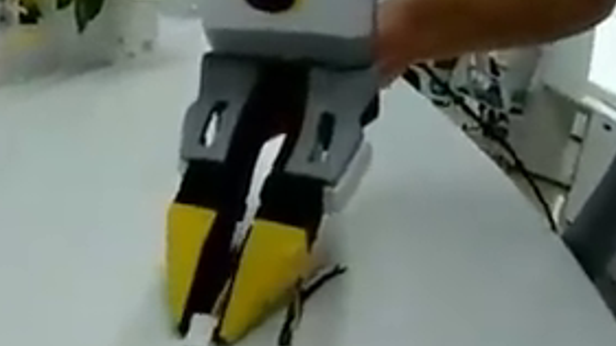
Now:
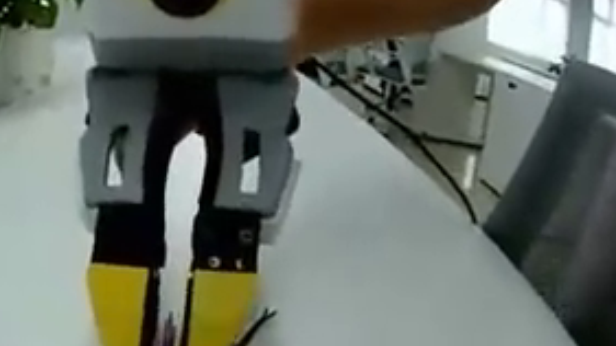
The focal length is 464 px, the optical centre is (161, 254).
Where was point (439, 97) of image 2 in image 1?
[535, 130]
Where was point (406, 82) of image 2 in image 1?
[504, 109]
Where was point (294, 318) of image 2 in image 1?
[362, 276]
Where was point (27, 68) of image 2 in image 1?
[131, 32]
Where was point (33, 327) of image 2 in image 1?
[103, 245]
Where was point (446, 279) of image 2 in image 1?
[516, 271]
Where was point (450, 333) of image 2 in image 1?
[514, 320]
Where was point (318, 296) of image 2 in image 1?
[388, 262]
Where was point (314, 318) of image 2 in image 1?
[381, 279]
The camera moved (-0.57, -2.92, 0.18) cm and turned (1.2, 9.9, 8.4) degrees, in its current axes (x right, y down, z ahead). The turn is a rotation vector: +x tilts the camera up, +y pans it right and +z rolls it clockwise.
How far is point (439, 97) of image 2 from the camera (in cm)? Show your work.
Match in image 1: (535, 130)
Lens distortion: too large to triangulate
Depth ≈ 304.7 cm
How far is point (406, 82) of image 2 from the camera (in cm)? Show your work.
Match in image 1: (504, 109)
Lens distortion: too large to triangulate
Depth ≈ 305.1 cm
